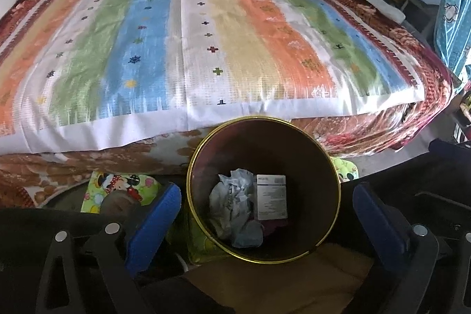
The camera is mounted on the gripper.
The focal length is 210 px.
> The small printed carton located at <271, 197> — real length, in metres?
It's about 0.101 m long.
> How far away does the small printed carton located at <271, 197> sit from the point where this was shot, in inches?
Roughly 17.6 in from the viewpoint.
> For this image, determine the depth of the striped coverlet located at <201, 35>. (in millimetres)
The camera is 391 mm from the striped coverlet located at <201, 35>.
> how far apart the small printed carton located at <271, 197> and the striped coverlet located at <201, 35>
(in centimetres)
~37.2 cm
